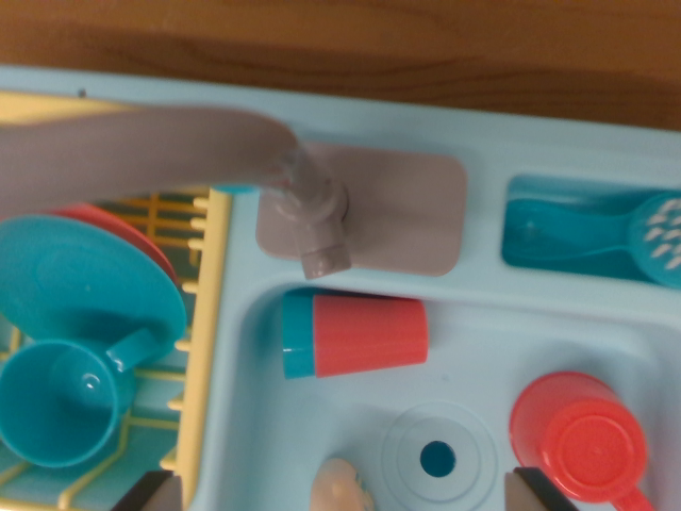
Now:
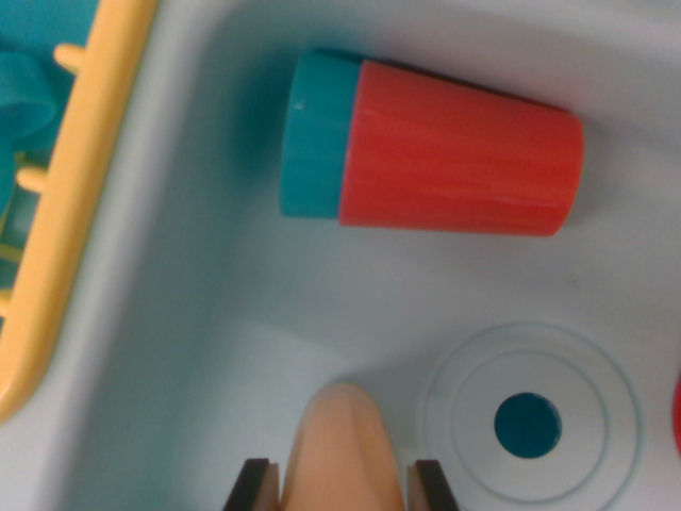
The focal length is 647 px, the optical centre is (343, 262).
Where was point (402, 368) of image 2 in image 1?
[365, 441]
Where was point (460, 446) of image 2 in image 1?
[404, 477]
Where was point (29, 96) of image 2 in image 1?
[148, 345]
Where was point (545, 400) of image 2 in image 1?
[444, 443]
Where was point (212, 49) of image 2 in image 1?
[243, 319]
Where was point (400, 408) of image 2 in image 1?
[368, 463]
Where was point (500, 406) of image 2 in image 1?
[421, 451]
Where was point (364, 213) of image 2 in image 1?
[328, 370]
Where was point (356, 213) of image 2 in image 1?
[324, 370]
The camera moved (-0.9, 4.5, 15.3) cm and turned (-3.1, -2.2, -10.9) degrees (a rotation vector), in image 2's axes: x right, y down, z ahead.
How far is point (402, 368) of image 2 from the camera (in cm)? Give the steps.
Same point in image 1: (365, 441)
Lens distortion: small
With the camera's turn undone = (365, 441) rotated by (3.1, 2.2, 10.9) degrees = (359, 407)
Parallax in x = 359 − 402 = -43 px
Pixels from centre = 359 − 343 = 16 px
Depth = (focal length × move right − pixels from centre × move ahead) ÷ parallax = (647 × (-0.9) − 16 × 15.3) ÷ (-43) = (-582.3 − 244.8) ÷ (-43) = -827.1 ÷ (-43) = 19.2 cm
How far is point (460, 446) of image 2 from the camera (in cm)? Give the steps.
Same point in image 1: (404, 477)
Lens distortion: small
With the camera's turn undone = (404, 477) rotated by (3.1, 2.2, 10.9) degrees = (390, 449)
Parallax in x = 390 − 460 = -70 px
Pixels from centre = 390 − 343 = 47 px
Depth = (focal length × move right − pixels from centre × move ahead) ÷ parallax = (647 × (-0.9) − 47 × 15.3) ÷ (-70) = (-582.3 − 719.1) ÷ (-70) = -1301.4 ÷ (-70) = 18.6 cm
